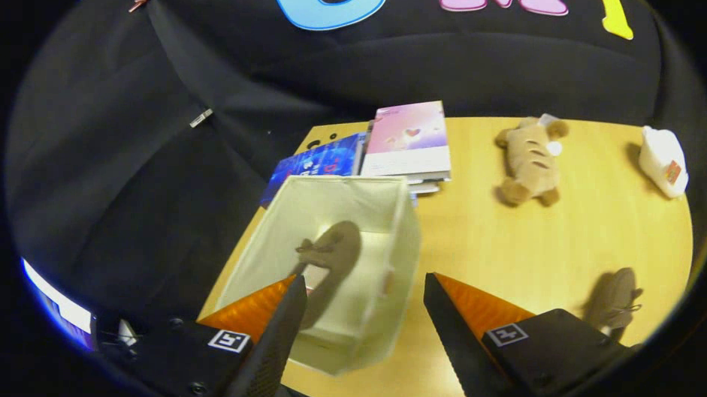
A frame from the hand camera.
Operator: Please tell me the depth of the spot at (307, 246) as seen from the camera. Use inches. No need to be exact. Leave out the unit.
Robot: 17
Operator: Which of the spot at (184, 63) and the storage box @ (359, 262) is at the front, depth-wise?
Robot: storage box @ (359, 262)
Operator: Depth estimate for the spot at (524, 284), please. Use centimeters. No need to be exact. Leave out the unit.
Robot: 29
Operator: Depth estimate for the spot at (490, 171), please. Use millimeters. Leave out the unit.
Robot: 451
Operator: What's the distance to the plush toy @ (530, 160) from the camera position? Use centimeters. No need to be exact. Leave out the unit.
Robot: 36
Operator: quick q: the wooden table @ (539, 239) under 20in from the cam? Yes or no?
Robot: Yes.
